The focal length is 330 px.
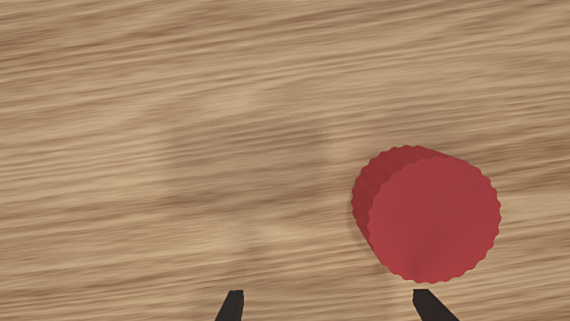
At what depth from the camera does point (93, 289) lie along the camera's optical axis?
0.16 m

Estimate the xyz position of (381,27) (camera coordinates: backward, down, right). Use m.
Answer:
(-0.140, -0.057, 0.041)

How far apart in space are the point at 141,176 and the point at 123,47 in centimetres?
5.6

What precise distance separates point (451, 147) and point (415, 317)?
3.45 inches

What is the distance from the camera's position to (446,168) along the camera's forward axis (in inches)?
4.79

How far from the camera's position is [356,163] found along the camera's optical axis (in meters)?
0.15

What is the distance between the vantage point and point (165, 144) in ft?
0.49

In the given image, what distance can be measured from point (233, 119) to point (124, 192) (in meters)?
0.06

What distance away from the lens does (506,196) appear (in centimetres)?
15.5

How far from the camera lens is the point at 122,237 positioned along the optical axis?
15.6cm

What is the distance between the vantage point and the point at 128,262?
0.16 meters

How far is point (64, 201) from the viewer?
6.01 inches

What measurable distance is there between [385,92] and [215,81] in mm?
75

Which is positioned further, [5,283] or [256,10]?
[5,283]

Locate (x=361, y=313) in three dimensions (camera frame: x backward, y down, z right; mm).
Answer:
(-166, 77, 38)
